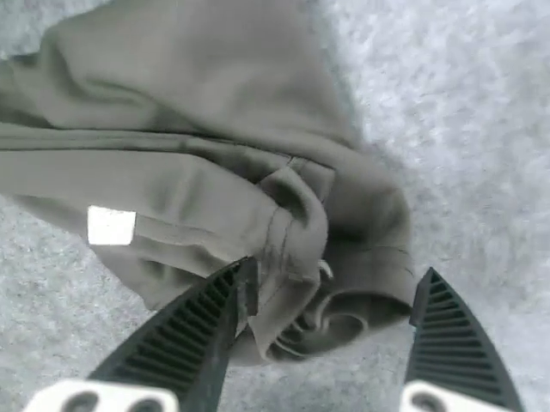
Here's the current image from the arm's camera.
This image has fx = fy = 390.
The small white label at (112,226) measures 0.019 m across.
